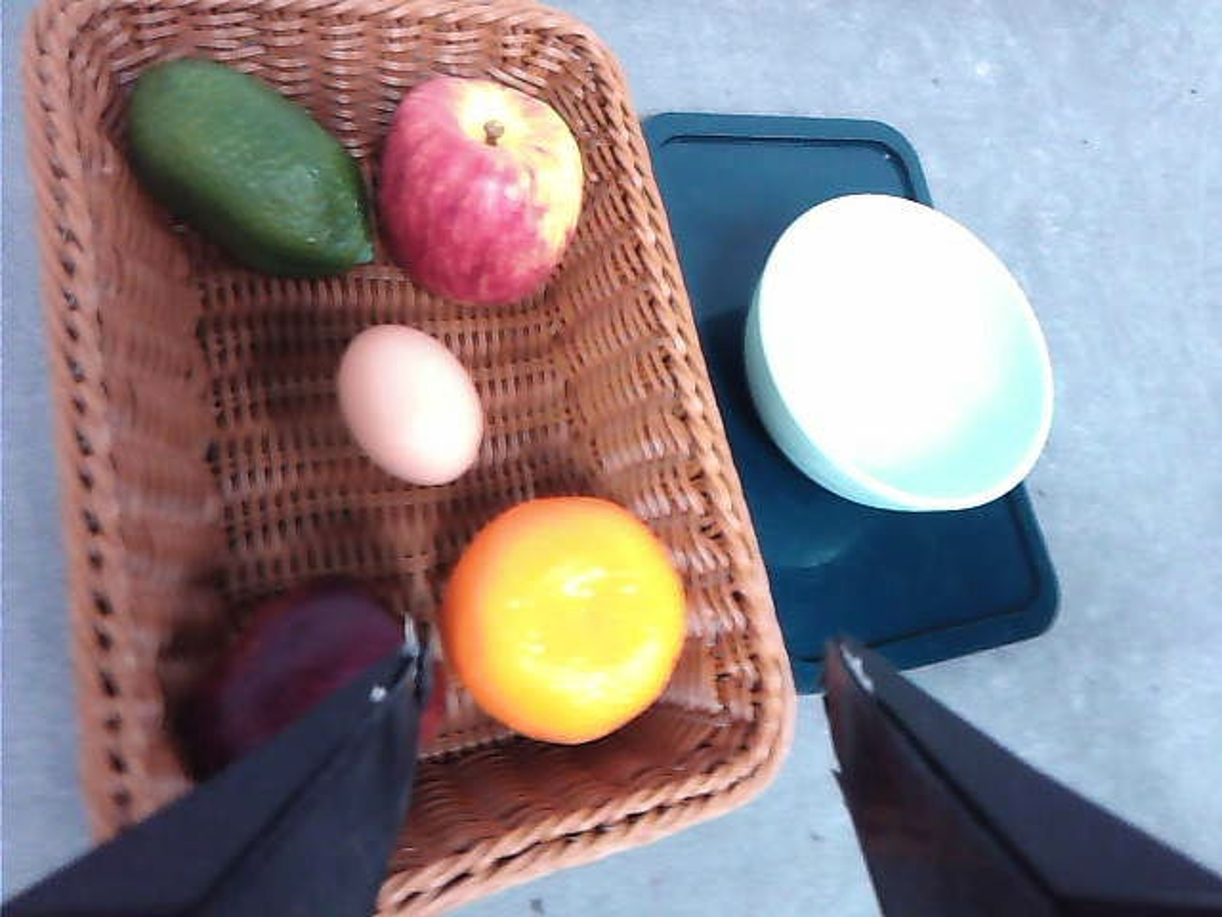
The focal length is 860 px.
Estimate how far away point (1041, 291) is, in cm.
48.2
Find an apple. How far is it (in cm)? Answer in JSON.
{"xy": [482, 188], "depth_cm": 28.1}
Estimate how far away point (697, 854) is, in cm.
32.5
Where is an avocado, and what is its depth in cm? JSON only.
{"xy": [251, 167], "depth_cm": 27.4}
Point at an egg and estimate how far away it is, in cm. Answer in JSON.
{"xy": [411, 402], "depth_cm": 28.2}
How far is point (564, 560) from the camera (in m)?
0.27
